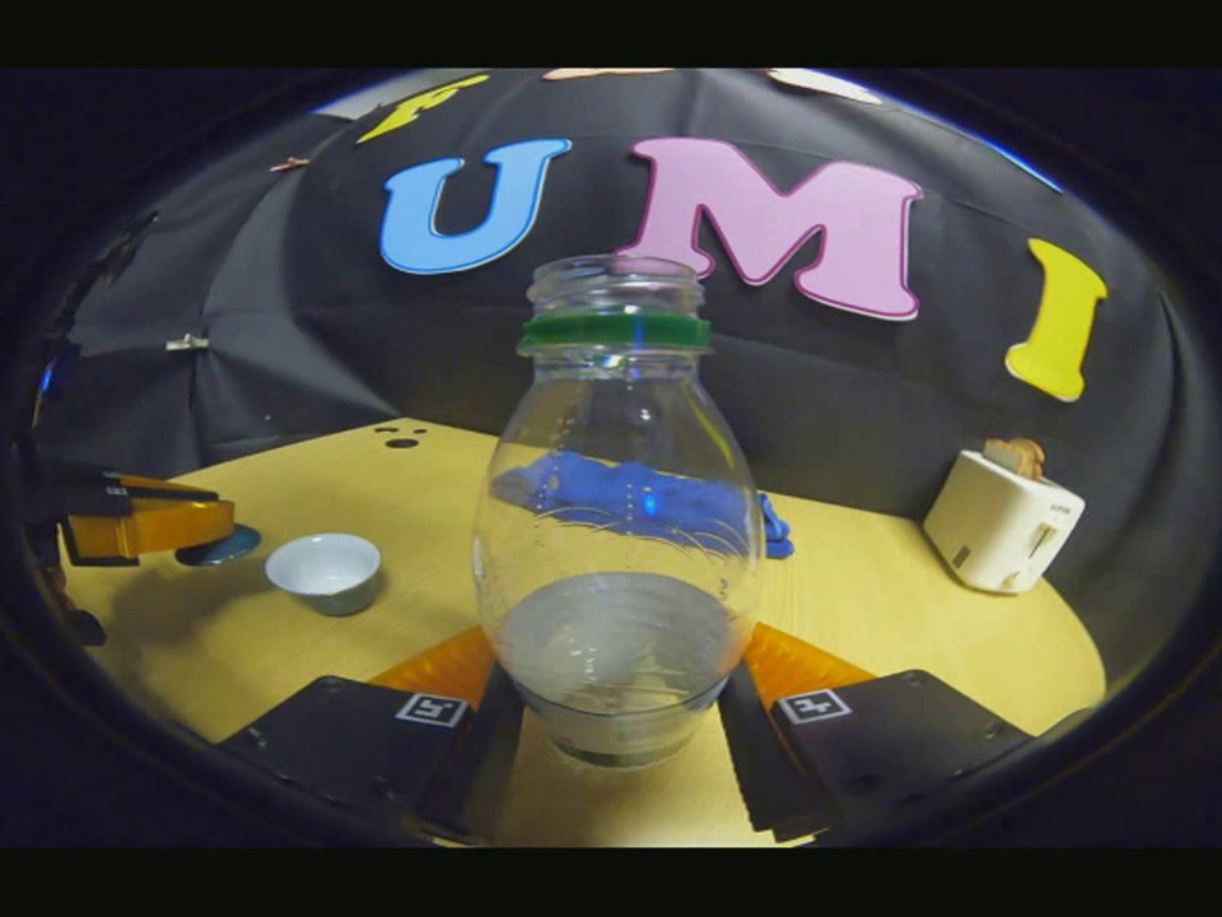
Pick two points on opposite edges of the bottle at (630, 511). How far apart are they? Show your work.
Physical size ≈ 6.0 cm
Edge pixels: (477, 511), (760, 511)
Size in the image = 760 − 477 = 283 px
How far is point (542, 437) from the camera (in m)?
0.076
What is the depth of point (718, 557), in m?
0.078
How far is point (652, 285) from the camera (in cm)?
7.0
